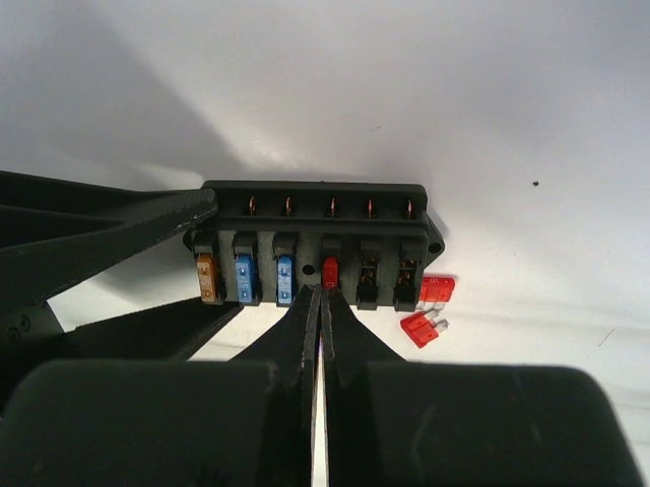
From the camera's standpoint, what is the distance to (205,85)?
0.149m

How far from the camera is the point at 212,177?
168mm

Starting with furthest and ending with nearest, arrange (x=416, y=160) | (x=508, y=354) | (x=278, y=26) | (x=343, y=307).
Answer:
(x=508, y=354)
(x=416, y=160)
(x=278, y=26)
(x=343, y=307)

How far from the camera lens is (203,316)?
6.44 inches

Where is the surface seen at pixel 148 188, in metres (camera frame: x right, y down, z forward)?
(-0.078, -0.025, 0.173)

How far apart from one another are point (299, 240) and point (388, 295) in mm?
44

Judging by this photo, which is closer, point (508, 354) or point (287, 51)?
point (287, 51)

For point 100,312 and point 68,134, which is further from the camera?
point 100,312

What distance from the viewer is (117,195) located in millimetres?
143

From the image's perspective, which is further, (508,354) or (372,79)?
(508,354)

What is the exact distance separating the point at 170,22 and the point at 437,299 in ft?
0.520

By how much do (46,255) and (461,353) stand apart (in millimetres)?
192

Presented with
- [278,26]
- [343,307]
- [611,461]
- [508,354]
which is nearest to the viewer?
[611,461]

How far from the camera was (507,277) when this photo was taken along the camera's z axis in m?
0.187

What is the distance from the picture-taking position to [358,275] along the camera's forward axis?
16.0 cm

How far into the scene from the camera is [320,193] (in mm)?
159

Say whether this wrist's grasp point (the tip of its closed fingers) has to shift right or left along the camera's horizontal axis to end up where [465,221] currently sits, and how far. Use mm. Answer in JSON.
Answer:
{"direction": "right", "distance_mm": 65}

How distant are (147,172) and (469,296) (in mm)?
158

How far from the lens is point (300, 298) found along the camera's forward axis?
4.89 inches

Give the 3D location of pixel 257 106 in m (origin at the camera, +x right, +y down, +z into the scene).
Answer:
(-0.027, -0.054, 0.152)

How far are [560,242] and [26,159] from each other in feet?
0.770

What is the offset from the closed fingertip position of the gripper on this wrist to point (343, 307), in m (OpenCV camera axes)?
(0.010, 0.000, -0.034)

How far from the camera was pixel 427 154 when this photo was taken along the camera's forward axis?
0.158 metres

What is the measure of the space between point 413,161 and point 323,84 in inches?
1.82

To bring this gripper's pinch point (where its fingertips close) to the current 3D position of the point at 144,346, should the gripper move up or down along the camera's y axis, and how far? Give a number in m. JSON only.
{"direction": "down", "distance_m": 0.020}

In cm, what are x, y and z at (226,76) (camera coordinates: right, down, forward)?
(-3.7, -6.3, 14.7)

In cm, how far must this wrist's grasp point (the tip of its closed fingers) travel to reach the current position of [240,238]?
3.4
